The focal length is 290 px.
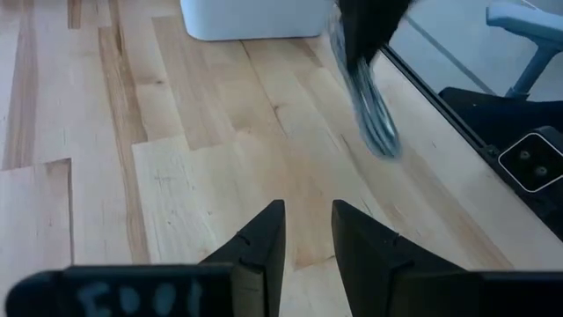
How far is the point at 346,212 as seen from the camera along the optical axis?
92 millimetres

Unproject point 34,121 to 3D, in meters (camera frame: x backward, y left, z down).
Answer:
(-0.235, 0.208, -0.034)

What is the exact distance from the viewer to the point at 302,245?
0.682 ft

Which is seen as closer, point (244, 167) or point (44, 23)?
point (244, 167)

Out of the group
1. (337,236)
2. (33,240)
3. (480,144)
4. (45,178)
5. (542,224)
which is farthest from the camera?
(480,144)

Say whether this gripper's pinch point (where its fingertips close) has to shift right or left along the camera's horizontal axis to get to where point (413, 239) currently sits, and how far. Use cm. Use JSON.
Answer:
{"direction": "right", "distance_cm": 9.3}

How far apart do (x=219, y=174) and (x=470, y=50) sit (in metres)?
1.97

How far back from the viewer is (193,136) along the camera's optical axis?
0.825 feet

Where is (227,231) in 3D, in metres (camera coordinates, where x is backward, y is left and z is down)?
(-0.206, 0.041, 0.051)

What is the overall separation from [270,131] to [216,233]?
0.11 meters

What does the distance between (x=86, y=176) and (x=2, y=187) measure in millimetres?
52

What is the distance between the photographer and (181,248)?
19.4 cm

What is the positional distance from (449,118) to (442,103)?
0.072ft

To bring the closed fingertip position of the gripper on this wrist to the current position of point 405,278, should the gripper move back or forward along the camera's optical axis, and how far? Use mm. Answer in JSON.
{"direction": "back", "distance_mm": 55}

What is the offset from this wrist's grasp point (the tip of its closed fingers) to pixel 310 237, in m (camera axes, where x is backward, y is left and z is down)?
(-0.103, -0.010, 0.038)

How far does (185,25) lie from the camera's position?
349mm

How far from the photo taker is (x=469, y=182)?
10.53 inches

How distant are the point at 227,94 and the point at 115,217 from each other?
0.15m

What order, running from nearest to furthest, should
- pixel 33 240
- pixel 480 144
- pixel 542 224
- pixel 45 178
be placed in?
pixel 33 240, pixel 45 178, pixel 542 224, pixel 480 144

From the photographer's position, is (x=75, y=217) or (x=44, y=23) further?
(x=44, y=23)

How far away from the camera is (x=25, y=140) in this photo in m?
0.22

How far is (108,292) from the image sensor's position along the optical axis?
35 mm

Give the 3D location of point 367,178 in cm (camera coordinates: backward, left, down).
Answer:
(-25.3, -7.4, 1.5)

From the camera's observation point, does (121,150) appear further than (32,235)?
Yes

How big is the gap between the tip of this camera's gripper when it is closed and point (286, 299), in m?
0.10

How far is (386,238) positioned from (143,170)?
0.20 m

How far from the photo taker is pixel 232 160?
243 millimetres
